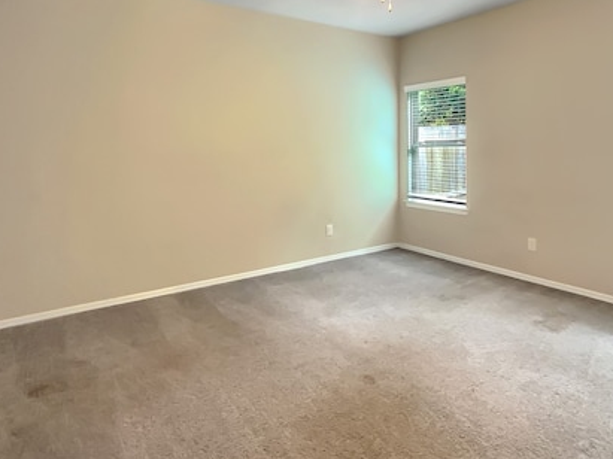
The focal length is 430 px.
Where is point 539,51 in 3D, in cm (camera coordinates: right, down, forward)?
(216, -165, 376)

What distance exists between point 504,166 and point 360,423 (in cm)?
315

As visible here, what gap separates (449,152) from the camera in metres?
4.89

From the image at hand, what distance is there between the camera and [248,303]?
12.5ft

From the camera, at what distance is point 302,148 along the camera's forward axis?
4679 mm

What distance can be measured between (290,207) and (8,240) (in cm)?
247

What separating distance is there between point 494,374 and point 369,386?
0.74m

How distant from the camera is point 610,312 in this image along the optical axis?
338 centimetres

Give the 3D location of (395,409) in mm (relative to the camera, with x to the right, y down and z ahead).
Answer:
(456, 891, 2248)

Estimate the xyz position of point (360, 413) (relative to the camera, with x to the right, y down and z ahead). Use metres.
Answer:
(0.27, 0.90, 2.22)

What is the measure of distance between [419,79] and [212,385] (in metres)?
4.12

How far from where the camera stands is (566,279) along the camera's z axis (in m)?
3.87

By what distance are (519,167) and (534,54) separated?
42.1 inches

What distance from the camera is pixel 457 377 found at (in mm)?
2511

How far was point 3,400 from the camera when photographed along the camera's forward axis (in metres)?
2.45

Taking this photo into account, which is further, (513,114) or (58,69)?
(513,114)

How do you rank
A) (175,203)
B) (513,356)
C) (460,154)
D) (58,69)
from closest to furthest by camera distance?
(513,356) < (58,69) < (175,203) < (460,154)

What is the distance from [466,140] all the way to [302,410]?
11.4ft

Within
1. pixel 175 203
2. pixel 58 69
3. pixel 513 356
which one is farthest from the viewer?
pixel 175 203

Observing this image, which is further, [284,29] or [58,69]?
[284,29]

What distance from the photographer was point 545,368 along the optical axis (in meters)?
2.58

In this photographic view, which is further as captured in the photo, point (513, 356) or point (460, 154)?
point (460, 154)

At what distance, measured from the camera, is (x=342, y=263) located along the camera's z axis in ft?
16.3
